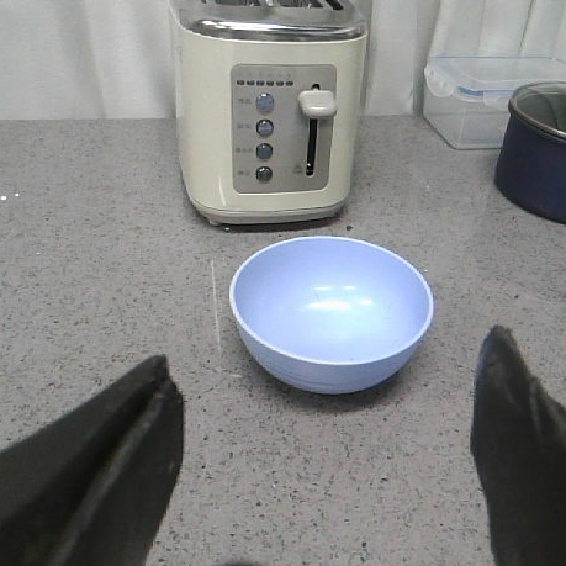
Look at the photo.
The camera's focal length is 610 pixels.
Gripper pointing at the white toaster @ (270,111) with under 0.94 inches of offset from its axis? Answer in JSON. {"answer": false}
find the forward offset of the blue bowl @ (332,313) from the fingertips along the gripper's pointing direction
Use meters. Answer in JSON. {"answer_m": 0.316}
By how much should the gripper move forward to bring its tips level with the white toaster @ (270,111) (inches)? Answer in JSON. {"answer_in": 15.5}
